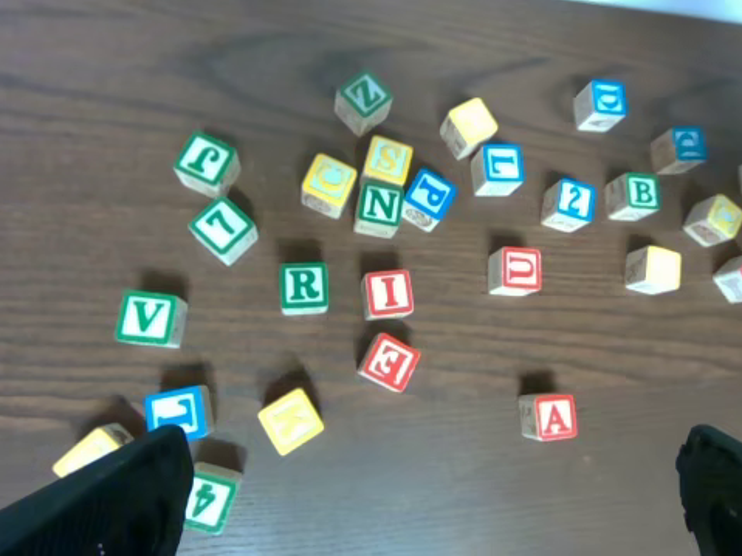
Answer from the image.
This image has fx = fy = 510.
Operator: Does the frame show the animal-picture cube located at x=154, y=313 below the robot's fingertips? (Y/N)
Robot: N
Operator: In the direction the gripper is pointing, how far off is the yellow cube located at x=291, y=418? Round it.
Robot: 17 cm
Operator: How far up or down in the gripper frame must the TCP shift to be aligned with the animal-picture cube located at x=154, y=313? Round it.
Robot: down by 8 cm
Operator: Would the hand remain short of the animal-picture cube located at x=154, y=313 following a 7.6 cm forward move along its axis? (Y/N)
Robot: Y
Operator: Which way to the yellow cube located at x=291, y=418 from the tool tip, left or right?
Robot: left
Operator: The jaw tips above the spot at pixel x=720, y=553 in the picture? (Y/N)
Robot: Y
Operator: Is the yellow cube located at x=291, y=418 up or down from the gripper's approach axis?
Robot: down
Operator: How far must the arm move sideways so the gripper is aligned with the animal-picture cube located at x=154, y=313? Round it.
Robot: left by 17 cm
